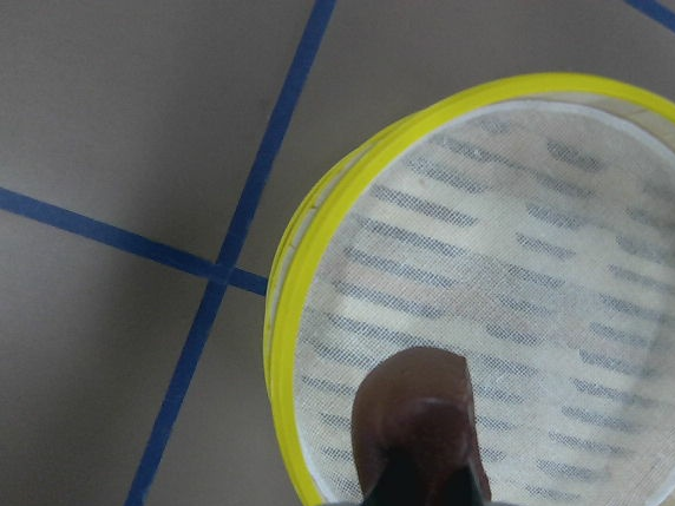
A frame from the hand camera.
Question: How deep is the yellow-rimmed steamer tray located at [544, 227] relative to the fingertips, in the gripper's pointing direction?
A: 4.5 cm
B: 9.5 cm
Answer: B: 9.5 cm

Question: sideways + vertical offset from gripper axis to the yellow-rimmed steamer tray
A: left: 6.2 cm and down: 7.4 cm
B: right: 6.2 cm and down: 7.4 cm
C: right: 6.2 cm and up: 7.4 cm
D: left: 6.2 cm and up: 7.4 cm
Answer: C: right: 6.2 cm and up: 7.4 cm

